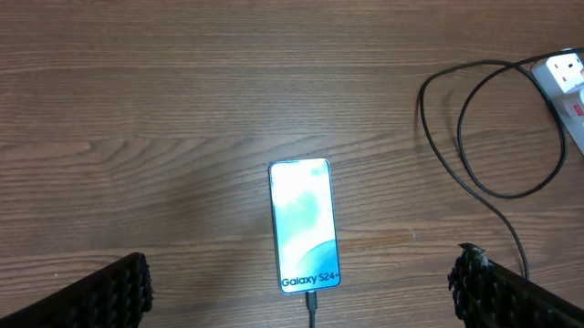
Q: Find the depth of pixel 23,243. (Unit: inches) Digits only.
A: 12.5
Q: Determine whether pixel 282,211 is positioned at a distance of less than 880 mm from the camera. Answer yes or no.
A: yes
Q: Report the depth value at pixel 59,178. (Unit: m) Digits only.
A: 0.329
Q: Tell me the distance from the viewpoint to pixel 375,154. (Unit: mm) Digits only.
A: 397
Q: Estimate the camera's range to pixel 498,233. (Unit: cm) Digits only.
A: 41.7
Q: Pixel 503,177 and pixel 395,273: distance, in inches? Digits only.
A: 8.5
